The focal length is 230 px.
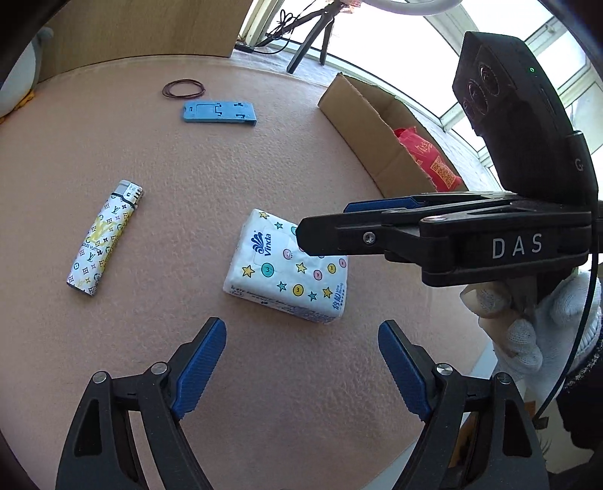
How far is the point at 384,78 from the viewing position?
557mm

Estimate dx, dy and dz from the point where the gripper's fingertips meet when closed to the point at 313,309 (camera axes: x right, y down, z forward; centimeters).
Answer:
(0.6, -0.3, 0.5)

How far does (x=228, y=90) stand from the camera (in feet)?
0.74

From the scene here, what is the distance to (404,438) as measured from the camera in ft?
0.48

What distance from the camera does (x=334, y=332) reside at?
0.16 metres

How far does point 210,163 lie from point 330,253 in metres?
0.14

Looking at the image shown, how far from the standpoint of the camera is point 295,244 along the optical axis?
0.473 feet

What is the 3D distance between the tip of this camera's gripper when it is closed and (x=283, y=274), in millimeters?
27

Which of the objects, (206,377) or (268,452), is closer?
(206,377)

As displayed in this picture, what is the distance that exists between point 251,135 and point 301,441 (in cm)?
26.3

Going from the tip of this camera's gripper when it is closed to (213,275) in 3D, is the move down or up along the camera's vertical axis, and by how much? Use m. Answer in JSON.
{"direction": "up", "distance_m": 0.023}

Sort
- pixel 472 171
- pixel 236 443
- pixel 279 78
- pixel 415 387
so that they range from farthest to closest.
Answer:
pixel 472 171, pixel 279 78, pixel 236 443, pixel 415 387

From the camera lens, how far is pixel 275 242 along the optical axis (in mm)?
138

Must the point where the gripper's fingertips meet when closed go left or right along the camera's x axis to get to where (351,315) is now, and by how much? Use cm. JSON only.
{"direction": "right", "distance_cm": 3.9}

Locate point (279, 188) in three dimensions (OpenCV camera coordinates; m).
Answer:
(-0.020, -0.059, 0.194)

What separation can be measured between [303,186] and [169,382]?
18.8 centimetres

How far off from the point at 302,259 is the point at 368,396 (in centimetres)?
12.0

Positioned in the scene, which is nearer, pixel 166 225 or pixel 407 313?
pixel 166 225

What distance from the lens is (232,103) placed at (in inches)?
8.11

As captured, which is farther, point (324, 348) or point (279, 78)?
point (279, 78)

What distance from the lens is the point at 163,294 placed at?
0.396 feet

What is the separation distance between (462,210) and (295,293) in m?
0.10

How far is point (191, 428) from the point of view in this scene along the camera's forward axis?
95 millimetres

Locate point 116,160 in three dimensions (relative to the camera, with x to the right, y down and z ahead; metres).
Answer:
(-0.152, -0.078, 0.131)

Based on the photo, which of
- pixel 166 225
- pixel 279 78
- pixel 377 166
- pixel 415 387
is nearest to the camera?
pixel 415 387

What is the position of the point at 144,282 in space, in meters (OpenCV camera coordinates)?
(-0.097, 0.016, 0.117)
